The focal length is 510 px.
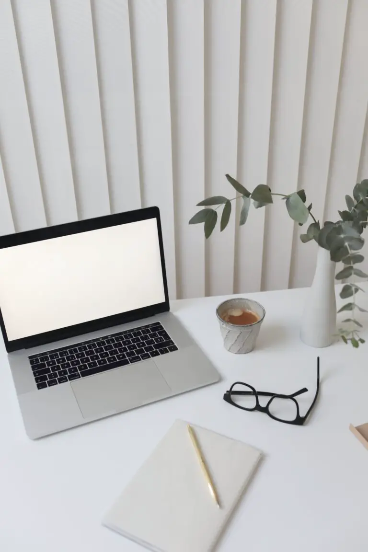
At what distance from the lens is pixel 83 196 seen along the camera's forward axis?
1.53 metres

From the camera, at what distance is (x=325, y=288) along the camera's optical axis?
38.2 inches

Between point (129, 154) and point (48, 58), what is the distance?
1.09 feet

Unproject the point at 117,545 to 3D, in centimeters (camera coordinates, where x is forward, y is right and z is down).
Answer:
(65, -9, 35)

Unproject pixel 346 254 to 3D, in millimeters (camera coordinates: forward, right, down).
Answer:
(829, 264, -35)

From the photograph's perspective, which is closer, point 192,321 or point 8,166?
point 192,321

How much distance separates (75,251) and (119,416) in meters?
0.34

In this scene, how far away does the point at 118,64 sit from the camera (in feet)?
4.51

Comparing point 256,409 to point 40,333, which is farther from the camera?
point 40,333

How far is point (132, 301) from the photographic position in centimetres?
108

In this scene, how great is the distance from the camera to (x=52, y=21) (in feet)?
4.23

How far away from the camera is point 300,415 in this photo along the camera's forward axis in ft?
2.76

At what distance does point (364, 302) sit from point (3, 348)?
81cm

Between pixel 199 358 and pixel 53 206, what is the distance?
79 cm

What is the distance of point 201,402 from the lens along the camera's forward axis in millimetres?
879

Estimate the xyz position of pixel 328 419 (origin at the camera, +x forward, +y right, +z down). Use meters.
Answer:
(0.84, 0.24, 0.24)

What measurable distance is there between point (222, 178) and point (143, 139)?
271mm

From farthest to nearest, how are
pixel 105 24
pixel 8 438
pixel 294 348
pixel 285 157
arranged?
pixel 285 157, pixel 105 24, pixel 294 348, pixel 8 438

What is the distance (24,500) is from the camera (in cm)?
71

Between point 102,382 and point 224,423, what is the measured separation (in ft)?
0.77

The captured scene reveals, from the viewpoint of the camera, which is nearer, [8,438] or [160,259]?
[8,438]

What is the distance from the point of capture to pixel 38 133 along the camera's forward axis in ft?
4.66

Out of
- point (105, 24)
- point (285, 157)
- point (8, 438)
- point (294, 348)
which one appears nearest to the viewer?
point (8, 438)
